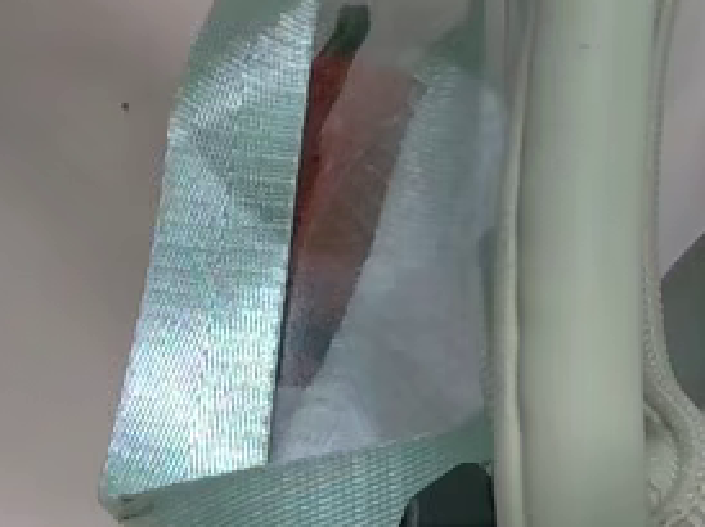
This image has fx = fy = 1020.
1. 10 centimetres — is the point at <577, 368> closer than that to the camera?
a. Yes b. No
a
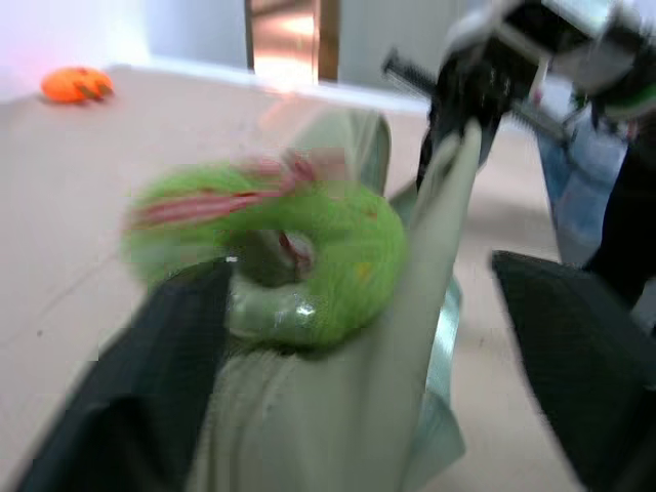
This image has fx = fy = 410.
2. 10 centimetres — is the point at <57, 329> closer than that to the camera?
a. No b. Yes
a
